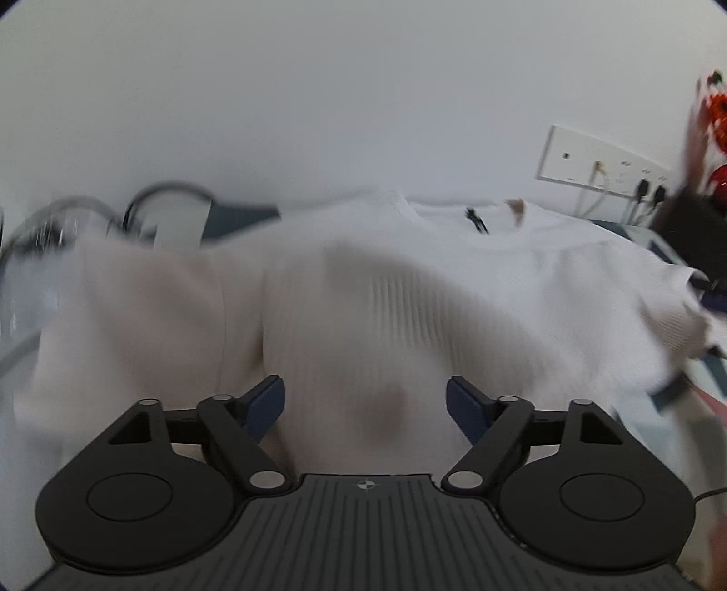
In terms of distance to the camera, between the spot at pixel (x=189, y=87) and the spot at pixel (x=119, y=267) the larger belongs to the spot at pixel (x=189, y=87).
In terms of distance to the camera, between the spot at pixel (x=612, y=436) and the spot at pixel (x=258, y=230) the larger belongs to the spot at pixel (x=258, y=230).
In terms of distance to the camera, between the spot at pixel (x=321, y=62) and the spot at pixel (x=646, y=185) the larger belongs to the spot at pixel (x=646, y=185).
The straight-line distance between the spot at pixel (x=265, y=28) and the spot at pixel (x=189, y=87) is 12.1 cm.
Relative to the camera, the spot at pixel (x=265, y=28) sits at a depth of 29.6 cm.
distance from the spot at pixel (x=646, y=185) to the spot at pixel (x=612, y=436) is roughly 79.2 cm
